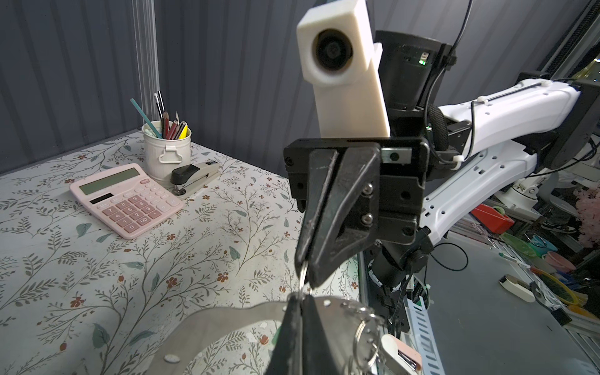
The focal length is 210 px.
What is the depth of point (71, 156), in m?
0.48
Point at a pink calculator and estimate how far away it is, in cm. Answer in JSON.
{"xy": [119, 194], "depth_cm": 40.3}
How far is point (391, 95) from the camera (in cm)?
18.9
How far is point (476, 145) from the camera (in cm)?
26.7
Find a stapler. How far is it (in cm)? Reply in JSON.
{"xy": [190, 176], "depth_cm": 47.1}
